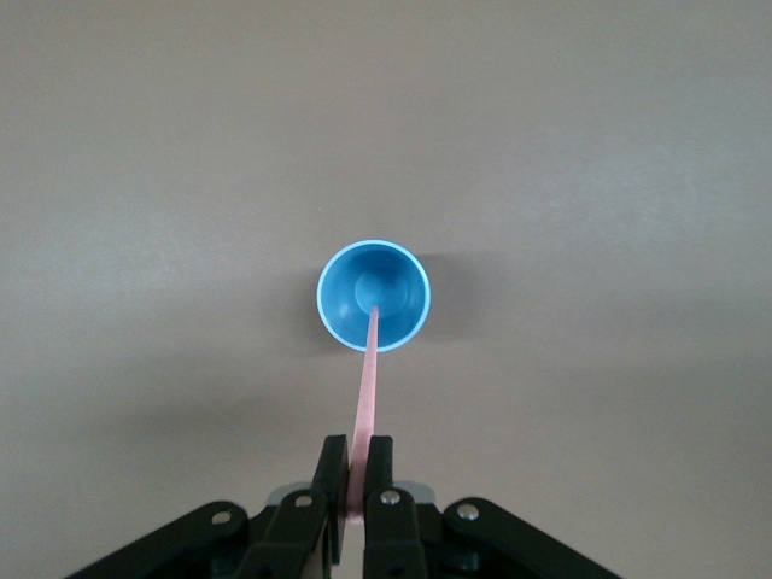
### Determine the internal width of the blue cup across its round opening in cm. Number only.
7.2

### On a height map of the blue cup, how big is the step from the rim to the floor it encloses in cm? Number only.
9.5

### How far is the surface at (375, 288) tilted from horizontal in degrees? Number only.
8

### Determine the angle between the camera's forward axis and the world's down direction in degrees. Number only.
4

